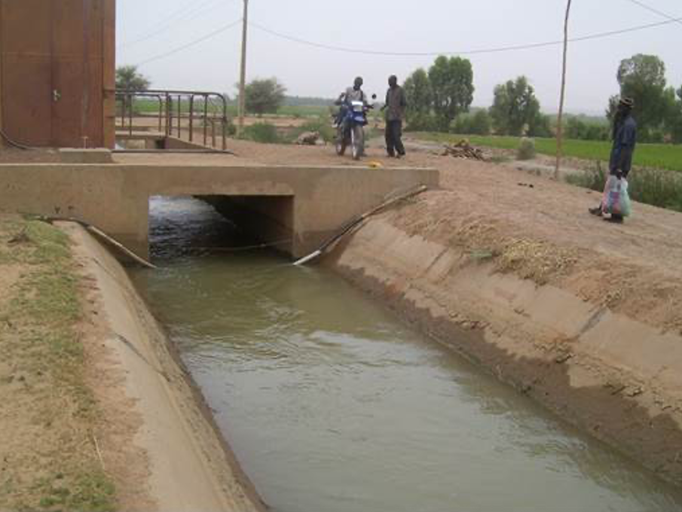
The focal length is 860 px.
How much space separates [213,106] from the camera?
2406cm

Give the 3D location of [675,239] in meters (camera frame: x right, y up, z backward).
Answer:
(4.65, 0.23, -11.90)

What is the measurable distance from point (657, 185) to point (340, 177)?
7313 millimetres

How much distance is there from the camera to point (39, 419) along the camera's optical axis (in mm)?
5003

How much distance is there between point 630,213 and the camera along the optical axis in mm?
13407

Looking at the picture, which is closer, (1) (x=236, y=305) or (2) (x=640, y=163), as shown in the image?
(1) (x=236, y=305)

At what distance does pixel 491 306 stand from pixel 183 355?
3586mm

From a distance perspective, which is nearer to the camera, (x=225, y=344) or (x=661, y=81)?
(x=225, y=344)

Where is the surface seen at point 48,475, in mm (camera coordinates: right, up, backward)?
(-1459, -1094, -4329)

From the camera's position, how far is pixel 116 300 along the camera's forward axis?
8.84 metres

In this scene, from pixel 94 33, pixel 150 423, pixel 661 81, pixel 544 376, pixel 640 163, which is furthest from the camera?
pixel 661 81

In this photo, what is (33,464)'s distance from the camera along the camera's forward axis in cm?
444

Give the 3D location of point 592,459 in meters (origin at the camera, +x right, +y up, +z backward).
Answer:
(2.08, -1.68, -7.11)

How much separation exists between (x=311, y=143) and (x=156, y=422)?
2457 centimetres

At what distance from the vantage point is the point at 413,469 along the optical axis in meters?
6.79

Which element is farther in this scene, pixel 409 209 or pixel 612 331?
pixel 409 209

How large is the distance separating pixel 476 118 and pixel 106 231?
183 feet

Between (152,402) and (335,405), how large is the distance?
2623 mm

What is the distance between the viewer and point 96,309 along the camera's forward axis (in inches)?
309

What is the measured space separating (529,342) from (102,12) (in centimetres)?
1237

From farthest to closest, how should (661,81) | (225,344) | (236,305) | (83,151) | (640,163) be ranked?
1. (661,81)
2. (640,163)
3. (83,151)
4. (236,305)
5. (225,344)

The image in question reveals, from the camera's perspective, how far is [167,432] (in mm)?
5395

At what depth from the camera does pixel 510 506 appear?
6.26m
